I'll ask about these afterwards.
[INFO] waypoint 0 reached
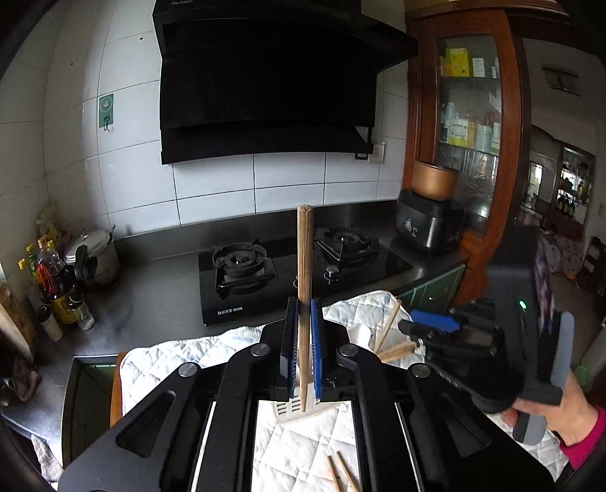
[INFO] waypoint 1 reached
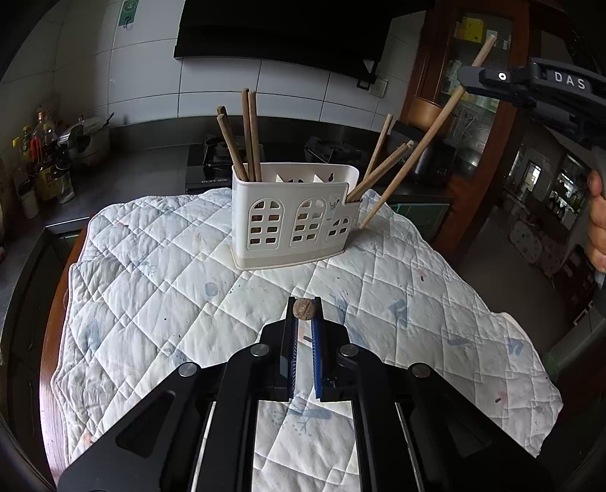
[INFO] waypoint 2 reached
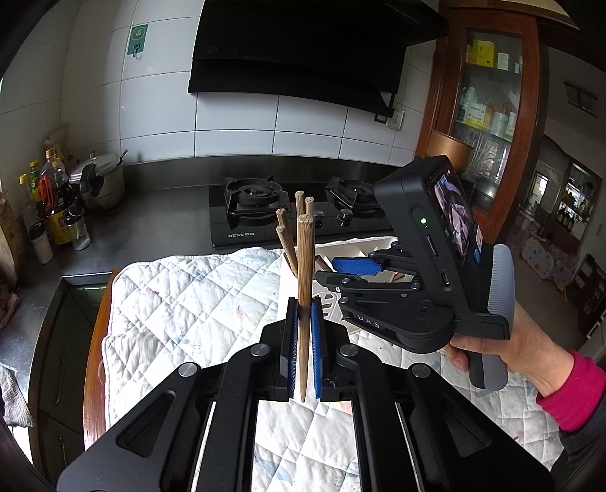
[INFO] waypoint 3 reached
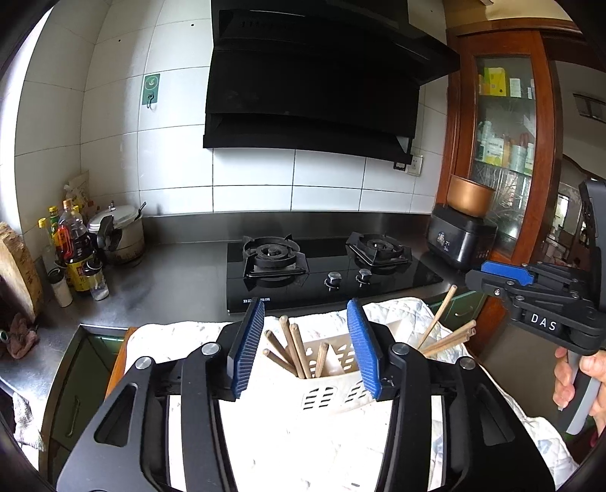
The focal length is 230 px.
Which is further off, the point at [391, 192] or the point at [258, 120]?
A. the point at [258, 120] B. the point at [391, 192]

B

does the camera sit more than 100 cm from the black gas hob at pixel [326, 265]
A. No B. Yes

A

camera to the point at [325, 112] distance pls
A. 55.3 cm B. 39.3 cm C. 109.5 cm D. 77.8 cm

D

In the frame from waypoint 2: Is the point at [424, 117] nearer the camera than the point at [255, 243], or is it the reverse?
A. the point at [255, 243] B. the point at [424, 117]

A

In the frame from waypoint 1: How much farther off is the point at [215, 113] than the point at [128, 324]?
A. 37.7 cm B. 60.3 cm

B

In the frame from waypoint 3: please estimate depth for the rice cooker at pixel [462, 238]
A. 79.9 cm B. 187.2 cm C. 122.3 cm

A

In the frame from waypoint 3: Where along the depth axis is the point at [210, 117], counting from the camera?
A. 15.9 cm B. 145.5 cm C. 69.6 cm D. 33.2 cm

C

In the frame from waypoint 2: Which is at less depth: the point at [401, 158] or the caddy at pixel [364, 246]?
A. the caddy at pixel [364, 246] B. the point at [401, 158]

A

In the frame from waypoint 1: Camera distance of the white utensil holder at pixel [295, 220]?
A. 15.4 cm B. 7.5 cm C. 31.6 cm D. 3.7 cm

C

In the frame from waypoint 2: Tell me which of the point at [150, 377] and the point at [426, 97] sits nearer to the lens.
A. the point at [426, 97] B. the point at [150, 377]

B

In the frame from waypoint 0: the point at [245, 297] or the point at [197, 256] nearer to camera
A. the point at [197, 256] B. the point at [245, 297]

B

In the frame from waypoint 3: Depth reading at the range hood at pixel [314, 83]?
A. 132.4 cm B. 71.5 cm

B

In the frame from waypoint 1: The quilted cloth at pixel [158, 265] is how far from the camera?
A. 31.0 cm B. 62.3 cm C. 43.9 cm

A

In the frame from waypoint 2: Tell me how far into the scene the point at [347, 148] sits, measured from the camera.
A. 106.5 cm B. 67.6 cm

A

